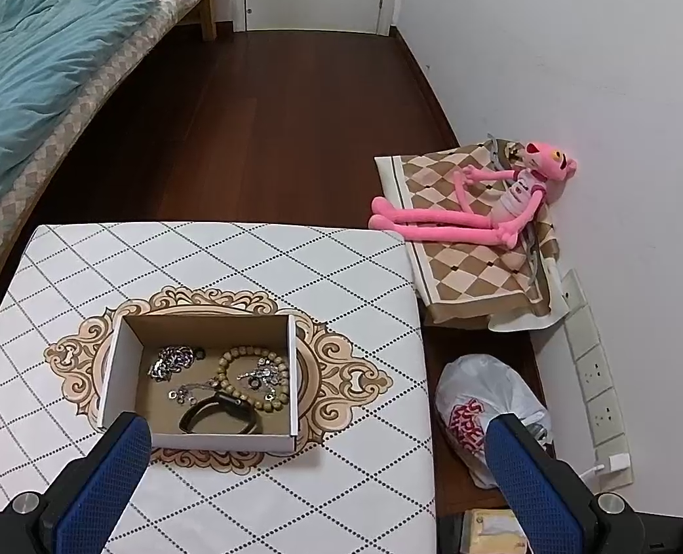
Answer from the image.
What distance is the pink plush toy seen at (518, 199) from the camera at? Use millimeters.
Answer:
about 793mm
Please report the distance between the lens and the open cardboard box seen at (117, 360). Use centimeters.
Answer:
about 34.2cm
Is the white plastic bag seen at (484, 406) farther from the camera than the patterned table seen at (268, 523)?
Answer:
yes
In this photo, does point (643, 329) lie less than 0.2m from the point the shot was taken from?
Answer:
no
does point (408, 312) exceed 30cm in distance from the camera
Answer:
yes
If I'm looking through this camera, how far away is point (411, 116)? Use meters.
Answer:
about 1.579m
